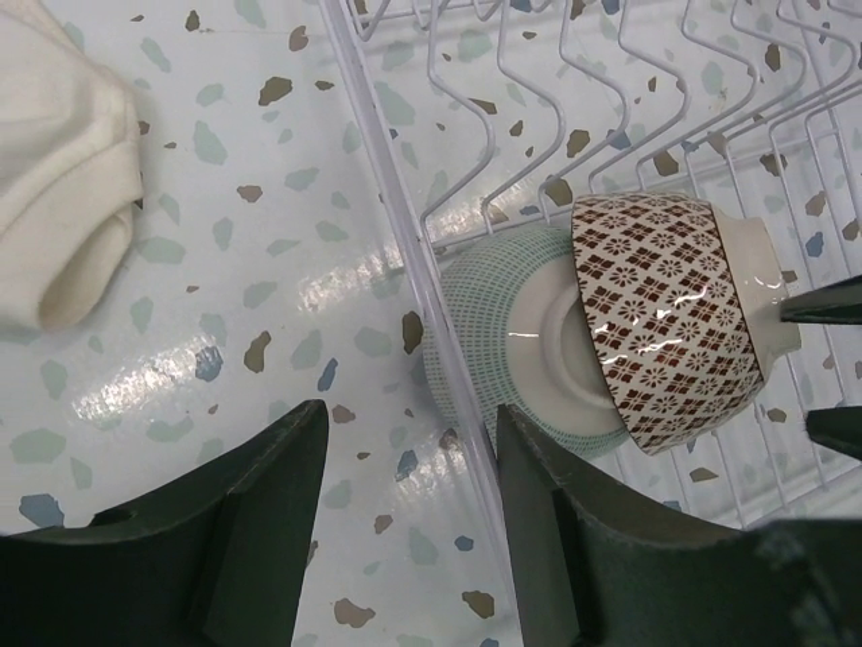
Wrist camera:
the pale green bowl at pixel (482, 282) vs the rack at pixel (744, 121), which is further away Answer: The rack lies farther out.
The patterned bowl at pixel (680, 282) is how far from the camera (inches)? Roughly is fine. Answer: Close to 7 inches.
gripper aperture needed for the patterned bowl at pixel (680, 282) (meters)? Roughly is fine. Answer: Around 0.07 meters, I'd say.
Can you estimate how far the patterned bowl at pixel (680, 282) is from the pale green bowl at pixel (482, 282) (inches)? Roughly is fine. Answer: Close to 3 inches.
